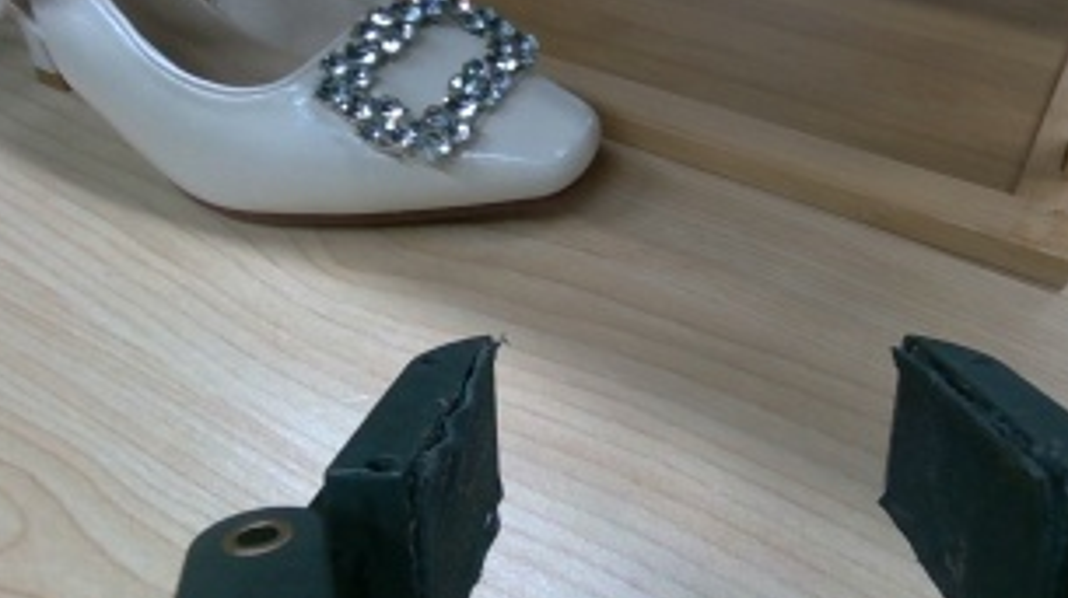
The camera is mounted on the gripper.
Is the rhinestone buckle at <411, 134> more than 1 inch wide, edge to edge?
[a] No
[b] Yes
[b]
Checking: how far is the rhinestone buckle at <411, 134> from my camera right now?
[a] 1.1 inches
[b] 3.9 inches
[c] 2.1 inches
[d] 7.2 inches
[d]
